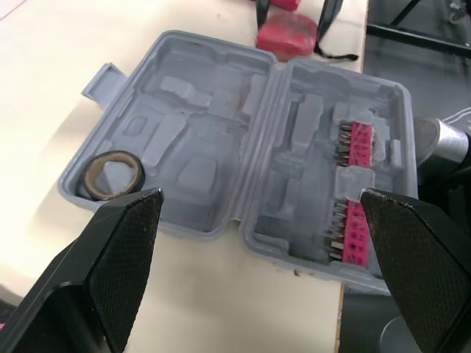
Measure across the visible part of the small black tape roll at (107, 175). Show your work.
Actual span ≈ 4.3 cm
Edges: (82, 184), (141, 165)
Apparent span = √((141 - 82)² + (184 - 165)²) = 62 px
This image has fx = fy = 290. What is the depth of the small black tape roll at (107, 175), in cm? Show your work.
Distance = focal length · actual span / apparent span = 290 · 4.3 / 62 = 20.1 cm
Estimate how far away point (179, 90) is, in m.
0.259
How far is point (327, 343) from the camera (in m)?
0.172
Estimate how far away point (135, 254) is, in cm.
7.5
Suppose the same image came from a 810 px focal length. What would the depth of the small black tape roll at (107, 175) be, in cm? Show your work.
Distance = focal length · actual span / apparent span = 810 · 4.3 / 62 = 56.2 cm
